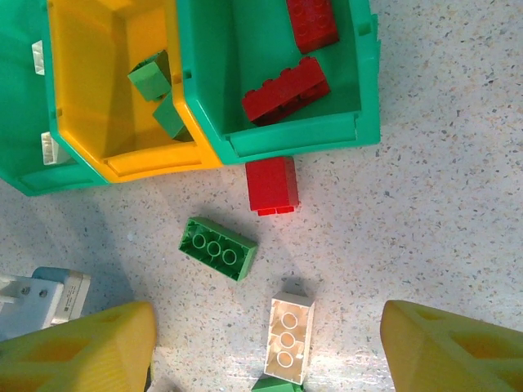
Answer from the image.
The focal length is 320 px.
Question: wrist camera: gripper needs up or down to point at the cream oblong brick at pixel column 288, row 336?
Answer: Down

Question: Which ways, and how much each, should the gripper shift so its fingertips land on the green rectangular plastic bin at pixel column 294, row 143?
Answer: 2.1 cm right / 0.5 cm up / 16.0 cm forward

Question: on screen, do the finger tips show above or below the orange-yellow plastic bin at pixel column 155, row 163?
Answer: Below

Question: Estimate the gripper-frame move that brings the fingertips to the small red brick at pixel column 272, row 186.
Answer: 0.5 cm right / 2.7 cm down / 15.5 cm forward

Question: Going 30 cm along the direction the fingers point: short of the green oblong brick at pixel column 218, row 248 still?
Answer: No

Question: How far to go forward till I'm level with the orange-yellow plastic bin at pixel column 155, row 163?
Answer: Roughly 19.4 cm

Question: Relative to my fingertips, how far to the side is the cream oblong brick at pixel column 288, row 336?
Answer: 1.9 cm right

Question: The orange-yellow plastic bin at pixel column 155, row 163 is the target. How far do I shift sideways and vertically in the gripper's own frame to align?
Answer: 9.5 cm left / 2.3 cm down

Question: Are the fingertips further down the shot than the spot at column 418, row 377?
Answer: No

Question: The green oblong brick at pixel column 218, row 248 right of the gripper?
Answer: No

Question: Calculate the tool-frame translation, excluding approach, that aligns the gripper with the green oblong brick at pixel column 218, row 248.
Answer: 4.1 cm left / 9.3 cm down

